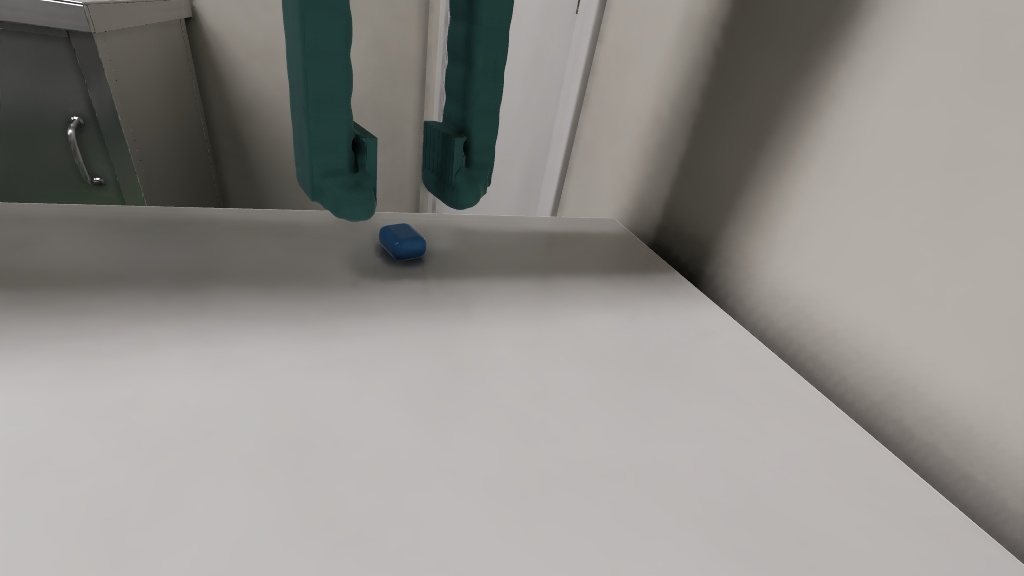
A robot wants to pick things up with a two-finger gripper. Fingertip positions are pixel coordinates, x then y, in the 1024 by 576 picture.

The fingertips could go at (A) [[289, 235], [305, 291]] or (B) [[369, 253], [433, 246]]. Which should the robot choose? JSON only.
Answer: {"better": "B", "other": "misses"}

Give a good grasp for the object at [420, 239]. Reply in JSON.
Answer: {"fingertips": [[368, 255], [429, 242]]}

